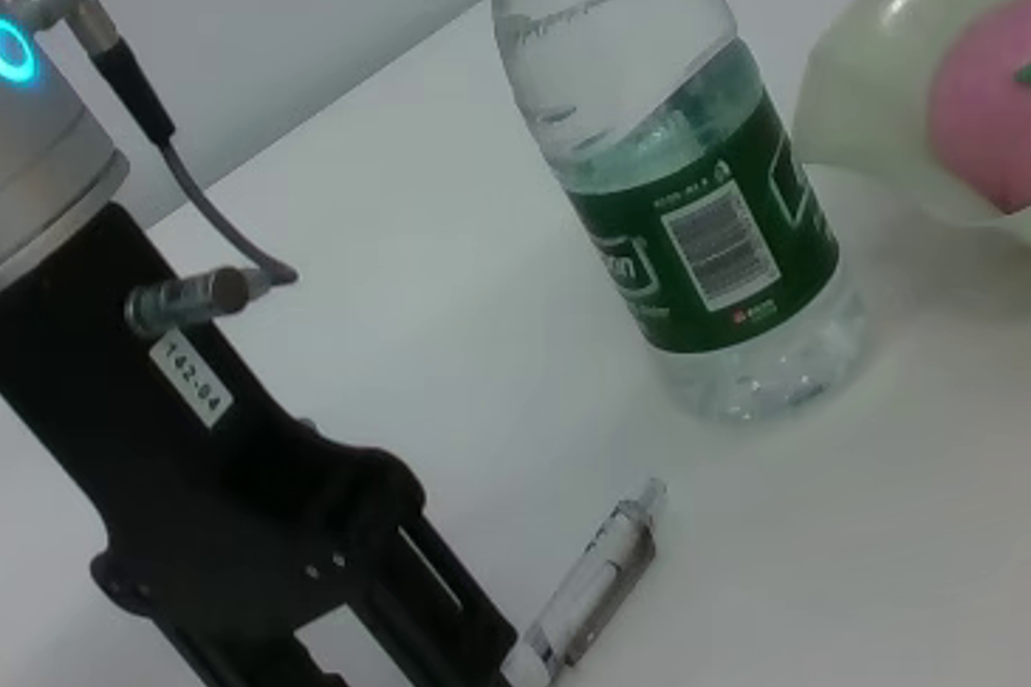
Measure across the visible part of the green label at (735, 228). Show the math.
Physical size ≈ 5.6 cm
Opposite edges: (617, 287), (812, 191)
Size in the image = √((812 - 617)² + (287 - 191)²) = 217 px
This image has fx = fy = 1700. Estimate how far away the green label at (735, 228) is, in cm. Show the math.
Depth = focal length · physical size / size in the image = 1700 · 5.6 / 217 = 43.9 cm
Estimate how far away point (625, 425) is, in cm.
49.4
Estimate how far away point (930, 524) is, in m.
0.398
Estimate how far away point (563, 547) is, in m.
0.459
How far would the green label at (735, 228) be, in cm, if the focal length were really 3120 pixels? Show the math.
Depth = focal length · physical size / size in the image = 3120 · 5.6 / 217 = 80.5 cm
